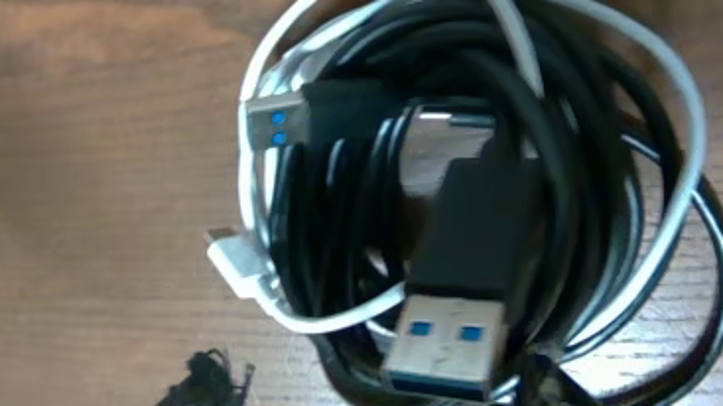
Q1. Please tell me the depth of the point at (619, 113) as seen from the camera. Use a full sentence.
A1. As far as I can tell, the point at (619, 113) is 0.135 m from the camera.

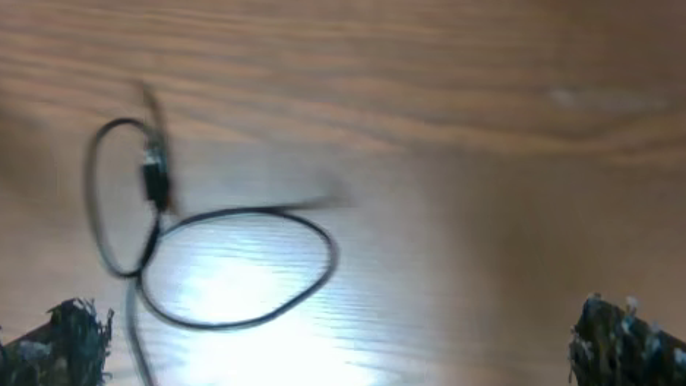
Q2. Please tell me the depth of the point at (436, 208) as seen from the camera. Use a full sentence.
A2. As far as I can tell, the point at (436, 208) is 0.358 m from the camera.

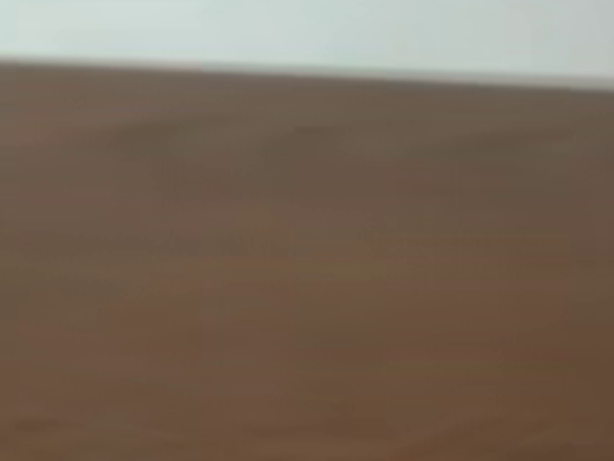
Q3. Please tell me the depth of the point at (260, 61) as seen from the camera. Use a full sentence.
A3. As far as I can tell, the point at (260, 61) is 0.613 m from the camera.

